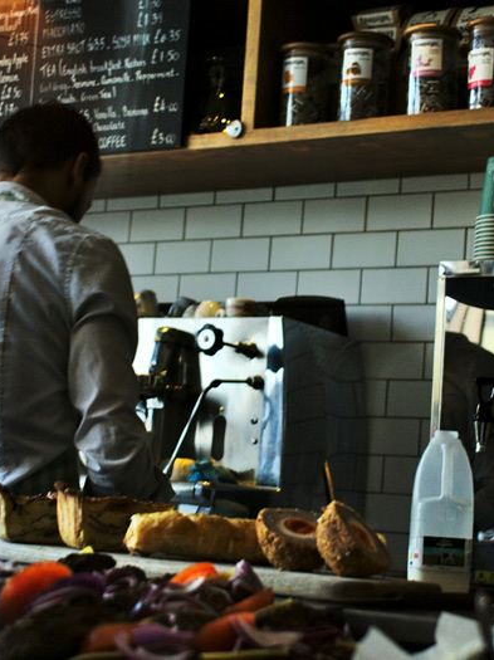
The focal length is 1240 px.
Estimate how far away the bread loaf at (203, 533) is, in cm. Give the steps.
Edge pixels: (126, 531), (259, 541)
True size ≈ 15.1 cm
Apparent size = sqrt((259 - 126)^2 + (541 - 531)^2) = 133 px
Depth = focal length * true size / apparent size = 1240 * 15.1 / 133 = 140.8 cm
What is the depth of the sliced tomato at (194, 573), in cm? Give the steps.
Edge pixels: (169, 580), (217, 568)
True size ≈ 4.1 cm
Apparent size = sqrt((217 - 169)^2 + (580 - 568)^2) = 49 px
Depth = focal length * true size / apparent size = 1240 * 4.1 / 49 = 103.8 cm
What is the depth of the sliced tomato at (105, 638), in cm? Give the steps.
Edge pixels: (81, 652), (137, 624)
True size ≈ 4.1 cm
Apparent size = sqrt((137 - 81)^2 + (652 - 624)^2) = 63 px
Depth = focal length * true size / apparent size = 1240 * 4.1 / 63 = 80.7 cm
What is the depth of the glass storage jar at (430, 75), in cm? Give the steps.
Edge pixels: (434, 24), (433, 112)
True size ≈ 23.2 cm
Apparent size = sqrt((434 - 433)^2 + (112 - 24)^2) = 88 px
Depth = focal length * true size / apparent size = 1240 * 23.2 / 88 = 326.9 cm
